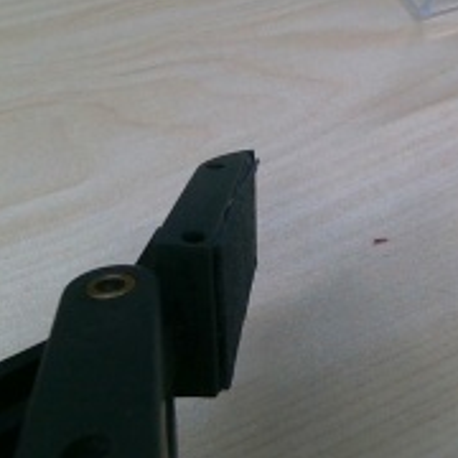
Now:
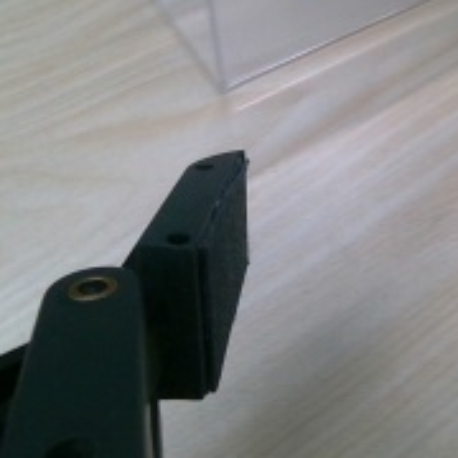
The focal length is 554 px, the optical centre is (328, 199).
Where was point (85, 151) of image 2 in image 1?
[287, 51]
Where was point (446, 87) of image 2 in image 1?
out of view
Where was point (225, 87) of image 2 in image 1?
[422, 15]
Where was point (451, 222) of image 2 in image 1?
out of view
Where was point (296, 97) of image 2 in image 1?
out of view
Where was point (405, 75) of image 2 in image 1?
out of view
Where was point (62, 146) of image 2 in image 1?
[265, 43]
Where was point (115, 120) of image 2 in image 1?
[315, 28]
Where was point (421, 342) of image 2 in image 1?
out of view
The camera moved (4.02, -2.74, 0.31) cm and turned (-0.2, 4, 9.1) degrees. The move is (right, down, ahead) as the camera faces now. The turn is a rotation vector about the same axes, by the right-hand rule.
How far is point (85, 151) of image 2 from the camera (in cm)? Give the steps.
In image 1: (287, 51)
Lens distortion: small
Without the rotation = (287, 51) rotated by (0.2, -4, -9.1) degrees = (225, 59)
Parallax in x = 225 - 85 = 140 px
Pixels from centre = 225 - 328 = -103 px
Depth = (focal length * move right - pixels from centre * move ahead) / parallax = (554 * 4.02 - (-103) * 0.31) / 140 = (2227.08 - (-31.93)) / 140 = 2259.01 / 140 = 16.1 cm
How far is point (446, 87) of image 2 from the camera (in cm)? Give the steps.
In image 1: out of view, so can't triangulate
Estimated depth ≈ 17.9 cm
